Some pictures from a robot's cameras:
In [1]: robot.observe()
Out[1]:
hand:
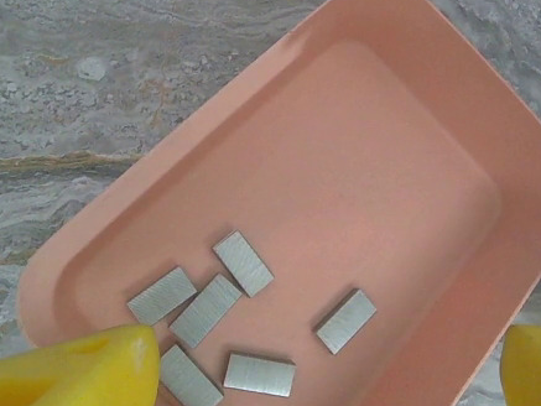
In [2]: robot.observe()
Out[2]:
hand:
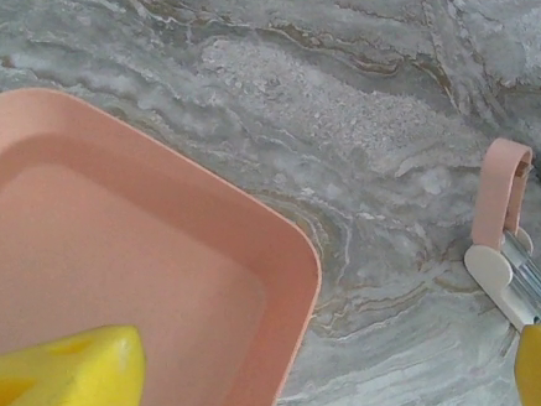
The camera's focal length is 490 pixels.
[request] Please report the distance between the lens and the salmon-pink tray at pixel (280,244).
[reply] 7.6 in.
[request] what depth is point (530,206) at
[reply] 11.4 in.
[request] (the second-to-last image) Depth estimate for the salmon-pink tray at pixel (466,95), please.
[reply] 8.0 in.
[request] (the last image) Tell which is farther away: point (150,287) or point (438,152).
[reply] Point (438,152).
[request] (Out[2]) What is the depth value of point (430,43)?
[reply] 12.9 in.
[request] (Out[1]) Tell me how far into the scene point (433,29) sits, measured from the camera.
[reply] 7.5 in.
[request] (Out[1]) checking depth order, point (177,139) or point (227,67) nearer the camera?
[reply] Point (177,139).
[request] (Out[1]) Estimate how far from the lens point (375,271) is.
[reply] 8.3 in.
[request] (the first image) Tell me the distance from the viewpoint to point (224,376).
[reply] 7.6 in.
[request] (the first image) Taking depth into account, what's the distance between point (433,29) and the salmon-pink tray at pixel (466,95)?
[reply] 1.3 in.
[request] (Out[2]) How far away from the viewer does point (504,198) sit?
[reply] 8.5 in.
